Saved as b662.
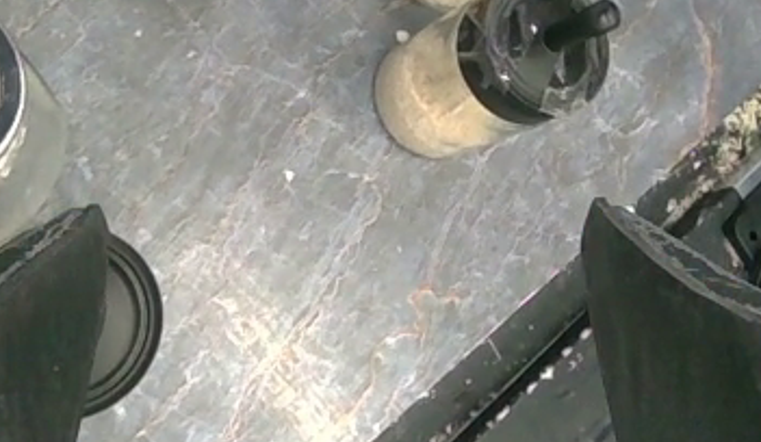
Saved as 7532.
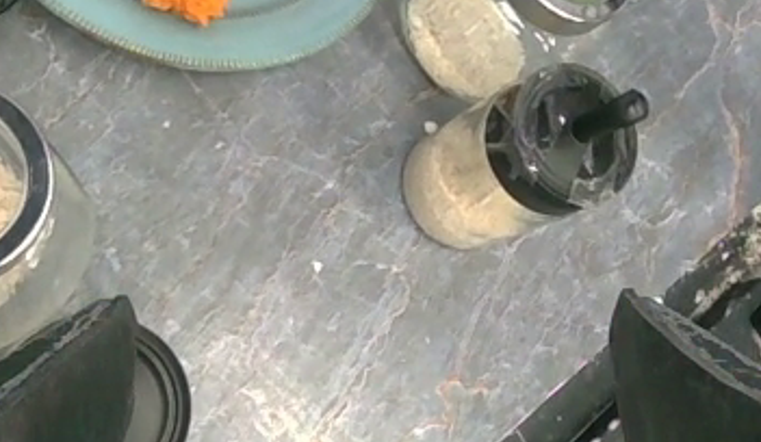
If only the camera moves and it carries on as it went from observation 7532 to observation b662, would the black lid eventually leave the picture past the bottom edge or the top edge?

the top edge

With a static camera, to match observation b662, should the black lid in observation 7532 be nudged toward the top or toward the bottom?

toward the top

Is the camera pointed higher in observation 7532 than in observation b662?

yes

